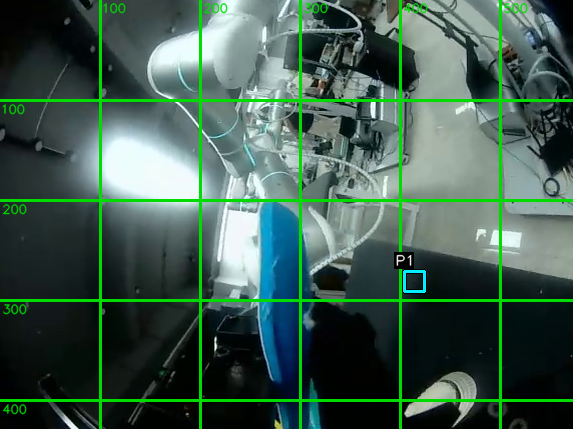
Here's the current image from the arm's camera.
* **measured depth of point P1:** 38.8 cm
